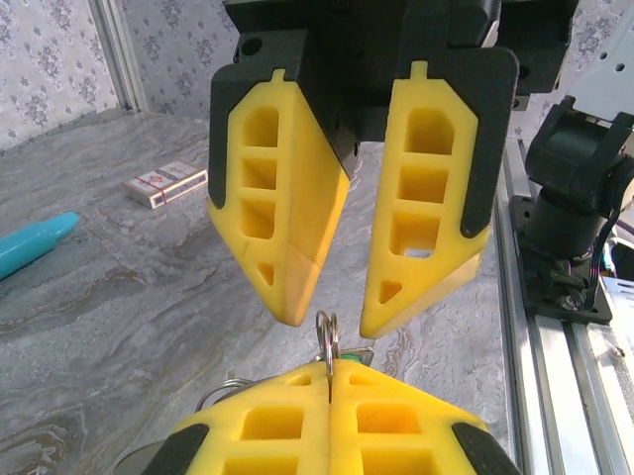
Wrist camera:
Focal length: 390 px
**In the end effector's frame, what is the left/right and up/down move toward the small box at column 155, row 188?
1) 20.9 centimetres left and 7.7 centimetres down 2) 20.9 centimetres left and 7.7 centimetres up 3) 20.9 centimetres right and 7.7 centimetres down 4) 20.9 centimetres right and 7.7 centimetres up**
1

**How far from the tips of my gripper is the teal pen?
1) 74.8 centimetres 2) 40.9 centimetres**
2

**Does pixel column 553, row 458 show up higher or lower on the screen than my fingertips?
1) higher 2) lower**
2

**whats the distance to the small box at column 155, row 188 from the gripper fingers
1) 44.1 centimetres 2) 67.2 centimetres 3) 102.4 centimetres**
1

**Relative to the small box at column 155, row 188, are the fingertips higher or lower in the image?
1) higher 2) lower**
2

